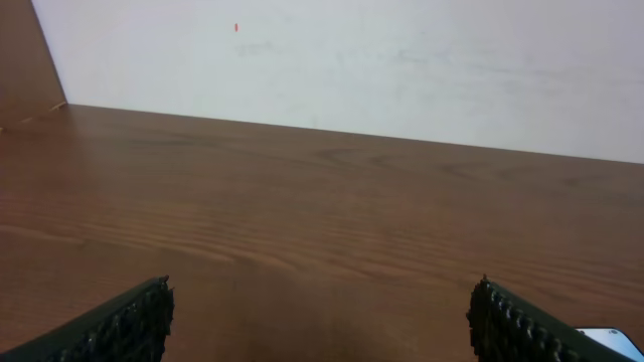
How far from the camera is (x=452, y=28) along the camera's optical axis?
1.682ft

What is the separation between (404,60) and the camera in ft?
1.78

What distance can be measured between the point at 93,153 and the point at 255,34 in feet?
1.03

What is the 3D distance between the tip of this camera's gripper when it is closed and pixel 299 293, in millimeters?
216

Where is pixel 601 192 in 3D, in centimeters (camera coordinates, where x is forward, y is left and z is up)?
(49.8, -42.6, -1.7)

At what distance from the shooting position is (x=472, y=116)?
0.58 m

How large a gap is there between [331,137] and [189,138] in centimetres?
24.6

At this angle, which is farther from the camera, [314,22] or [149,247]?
[314,22]

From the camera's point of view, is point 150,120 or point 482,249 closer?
point 482,249

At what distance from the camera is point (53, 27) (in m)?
0.56

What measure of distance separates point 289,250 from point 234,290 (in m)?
0.07

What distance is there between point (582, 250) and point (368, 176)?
0.27 m

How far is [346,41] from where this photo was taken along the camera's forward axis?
0.54 metres

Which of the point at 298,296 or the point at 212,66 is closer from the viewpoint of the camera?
the point at 298,296

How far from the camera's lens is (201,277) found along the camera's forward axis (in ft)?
1.00

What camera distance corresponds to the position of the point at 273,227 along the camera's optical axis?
374 millimetres

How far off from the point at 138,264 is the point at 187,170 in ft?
0.60

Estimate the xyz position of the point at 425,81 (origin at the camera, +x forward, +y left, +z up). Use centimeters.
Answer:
(55.9, -17.3, 17.0)

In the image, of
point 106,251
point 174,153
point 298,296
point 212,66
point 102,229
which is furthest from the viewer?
point 212,66

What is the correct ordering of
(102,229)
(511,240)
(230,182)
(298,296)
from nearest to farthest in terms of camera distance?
1. (298,296)
2. (102,229)
3. (511,240)
4. (230,182)

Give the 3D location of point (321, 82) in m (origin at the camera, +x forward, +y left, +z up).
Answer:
(0.574, 0.005, 0.173)

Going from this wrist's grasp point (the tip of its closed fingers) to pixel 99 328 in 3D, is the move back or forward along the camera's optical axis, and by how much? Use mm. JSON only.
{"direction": "back", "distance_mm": 29}

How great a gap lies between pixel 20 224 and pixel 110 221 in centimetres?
8.8

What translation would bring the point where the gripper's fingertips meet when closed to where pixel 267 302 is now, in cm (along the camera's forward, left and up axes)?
(19.3, 5.0, -7.3)

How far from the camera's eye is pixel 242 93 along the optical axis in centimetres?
59.6

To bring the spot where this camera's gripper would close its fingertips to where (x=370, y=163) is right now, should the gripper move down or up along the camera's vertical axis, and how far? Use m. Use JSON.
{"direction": "up", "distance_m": 0.062}

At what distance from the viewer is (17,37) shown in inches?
21.11
